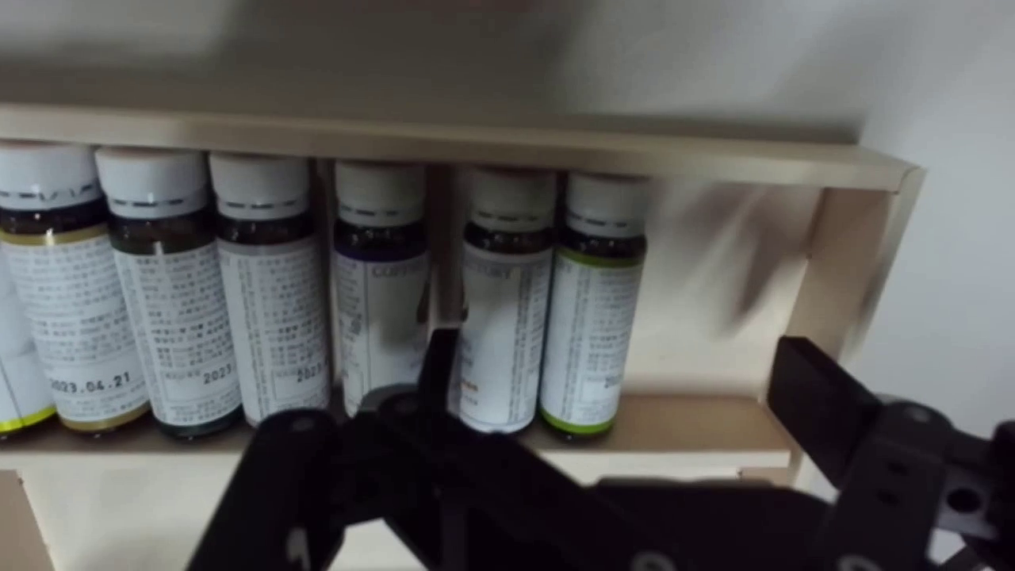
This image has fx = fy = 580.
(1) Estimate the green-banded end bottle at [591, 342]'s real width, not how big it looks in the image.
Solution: 23 mm
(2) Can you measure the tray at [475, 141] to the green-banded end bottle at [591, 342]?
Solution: 62 mm
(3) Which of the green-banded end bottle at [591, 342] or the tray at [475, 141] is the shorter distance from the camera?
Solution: the tray
